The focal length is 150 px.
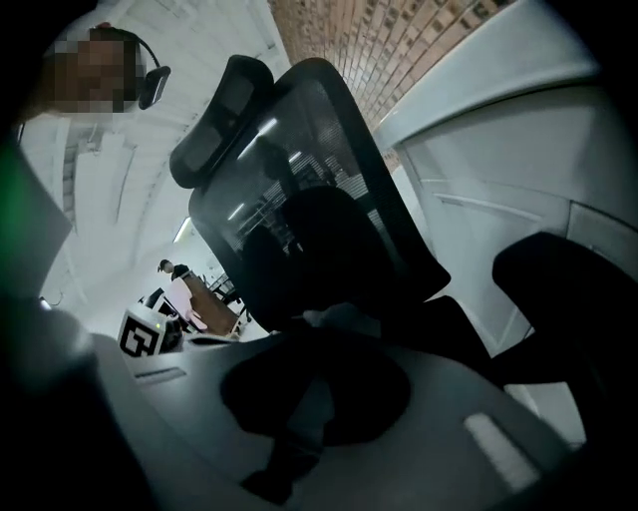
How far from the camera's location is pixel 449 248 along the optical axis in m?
0.317

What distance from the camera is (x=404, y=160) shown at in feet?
0.960

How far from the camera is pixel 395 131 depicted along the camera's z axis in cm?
18.8

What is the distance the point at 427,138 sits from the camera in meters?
0.177

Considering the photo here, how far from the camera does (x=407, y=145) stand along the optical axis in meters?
0.243

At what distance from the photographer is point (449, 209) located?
0.814 feet

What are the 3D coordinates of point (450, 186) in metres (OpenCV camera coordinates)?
(0.229, -0.121, 0.206)

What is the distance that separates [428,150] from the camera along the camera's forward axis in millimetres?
197

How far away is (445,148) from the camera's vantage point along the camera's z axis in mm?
155

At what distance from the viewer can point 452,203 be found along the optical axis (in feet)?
0.745
